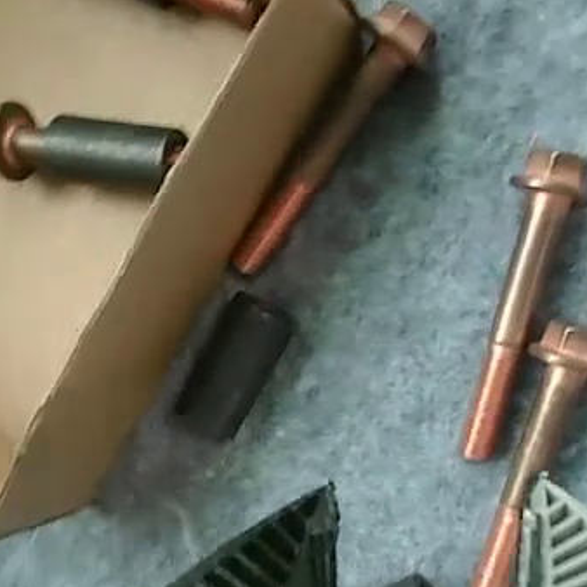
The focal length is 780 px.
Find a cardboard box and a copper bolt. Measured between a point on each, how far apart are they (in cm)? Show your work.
Cardboard box: pixel (11, 318), depth: about 22.6 cm
Copper bolt: pixel (405, 35), depth: about 18.5 cm
Offset in the image plane: about 12.8 cm
Depth offset = 22.6 - 18.5 = 4.1 cm
Total distance = sqrt(offset in the image plane^2 + depth offset^2) = sqrt(12.8^2 + 4.1^2) = 13.4 cm
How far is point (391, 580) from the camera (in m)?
0.205
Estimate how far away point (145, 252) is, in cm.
16.9
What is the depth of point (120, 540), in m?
0.223
